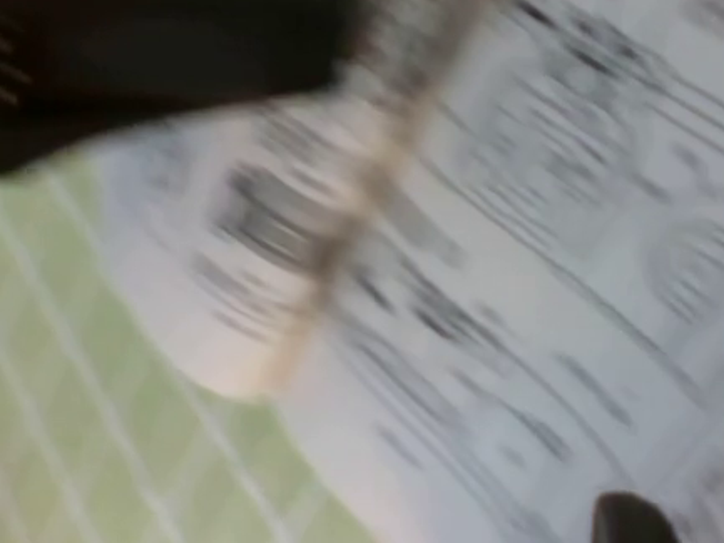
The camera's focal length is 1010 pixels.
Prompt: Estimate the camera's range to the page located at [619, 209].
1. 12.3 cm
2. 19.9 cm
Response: 2. 19.9 cm

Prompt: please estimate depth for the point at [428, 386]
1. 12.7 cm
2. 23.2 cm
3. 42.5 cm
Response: 2. 23.2 cm

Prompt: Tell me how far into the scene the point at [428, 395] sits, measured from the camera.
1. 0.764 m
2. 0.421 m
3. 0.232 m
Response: 3. 0.232 m

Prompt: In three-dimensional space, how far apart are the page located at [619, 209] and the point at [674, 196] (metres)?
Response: 0.012 m

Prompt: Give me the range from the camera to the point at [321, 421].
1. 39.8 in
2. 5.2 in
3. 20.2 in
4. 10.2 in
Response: 4. 10.2 in

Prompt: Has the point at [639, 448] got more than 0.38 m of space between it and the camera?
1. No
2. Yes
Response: 1. No

